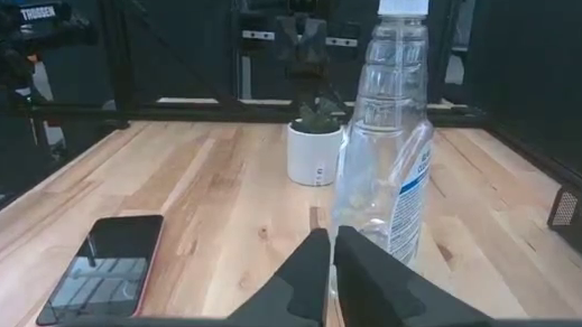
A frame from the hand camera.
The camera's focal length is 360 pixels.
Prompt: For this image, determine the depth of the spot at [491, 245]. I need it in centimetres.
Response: ~37.3 centimetres.

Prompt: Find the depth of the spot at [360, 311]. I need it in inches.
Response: ~3.0 inches.

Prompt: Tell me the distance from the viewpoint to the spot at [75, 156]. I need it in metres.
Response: ~0.581 metres.

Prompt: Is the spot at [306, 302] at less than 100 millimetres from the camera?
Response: Yep.

